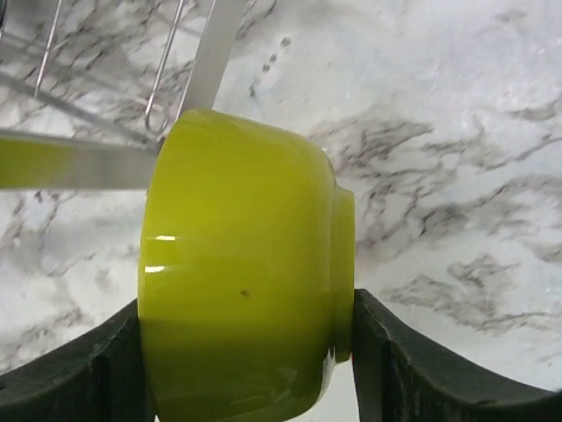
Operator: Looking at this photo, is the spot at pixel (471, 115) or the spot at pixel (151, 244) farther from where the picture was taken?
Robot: The spot at pixel (471, 115).
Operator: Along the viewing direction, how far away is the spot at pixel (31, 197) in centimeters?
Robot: Roughly 36.6 centimetres.
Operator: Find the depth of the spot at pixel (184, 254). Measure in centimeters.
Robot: Roughly 11.2 centimetres.
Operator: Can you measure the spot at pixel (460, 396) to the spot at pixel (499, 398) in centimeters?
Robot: Roughly 0.5 centimetres.
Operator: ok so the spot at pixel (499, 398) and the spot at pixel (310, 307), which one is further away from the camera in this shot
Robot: The spot at pixel (310, 307).
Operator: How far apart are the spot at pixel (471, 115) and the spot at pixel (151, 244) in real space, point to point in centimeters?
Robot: Roughly 20.6 centimetres.
